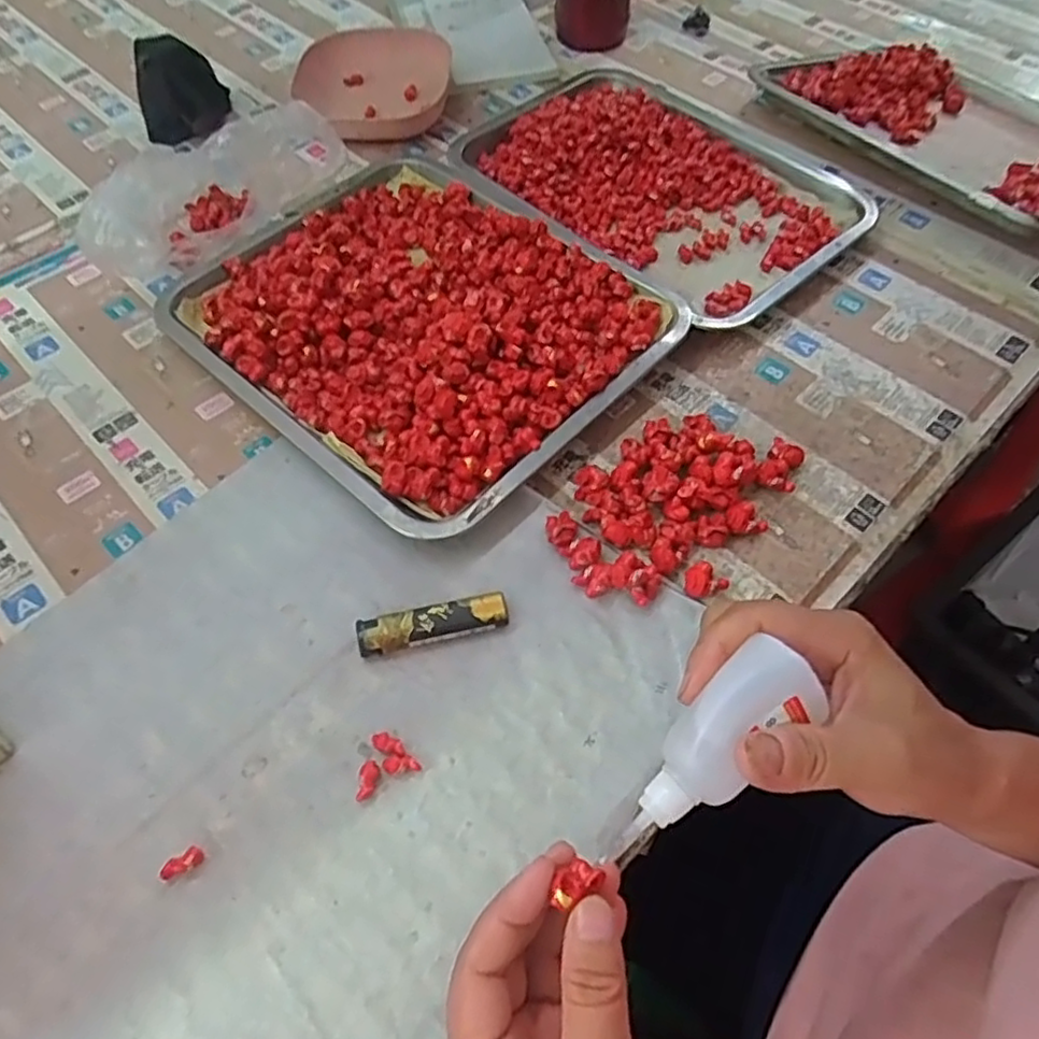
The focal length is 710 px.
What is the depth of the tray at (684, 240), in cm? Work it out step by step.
Opposite edges: (452, 146), (878, 213)
Actual span ≈ 35.2 cm
Apparent span = √((878 - 452)² + (213 - 146)²) = 431 px
Depth = focal length × actual span / apparent span = 710 × 35.2 / 431 = 58.0 cm
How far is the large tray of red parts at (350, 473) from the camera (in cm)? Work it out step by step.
Opposite edges: (155, 308), (689, 328)
Actual span ≈ 37.3 cm
Apparent span = √((689 - 155)² + (328 - 308)²) = 534 px
Depth = focal length × actual span / apparent span = 710 × 37.3 / 534 = 49.6 cm
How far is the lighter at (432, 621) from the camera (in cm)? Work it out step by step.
Opposite edges: (357, 641), (507, 605)
Actual span ≈ 8.3 cm
Apparent span = √((507 - 357)² + (641 - 605)²) = 154 px
Depth = focal length × actual span / apparent span = 710 × 8.3 / 154 = 38.3 cm
